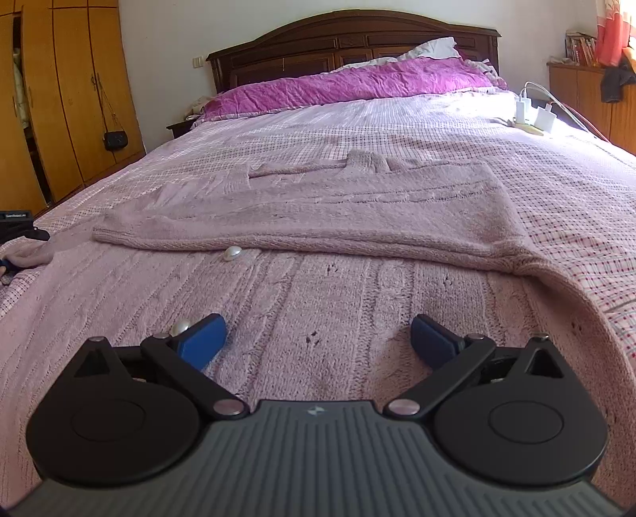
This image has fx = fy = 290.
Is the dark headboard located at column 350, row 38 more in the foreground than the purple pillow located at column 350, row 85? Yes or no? No
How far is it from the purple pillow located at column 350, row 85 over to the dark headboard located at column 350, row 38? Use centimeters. 70.3cm
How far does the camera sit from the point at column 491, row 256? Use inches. 6.4in
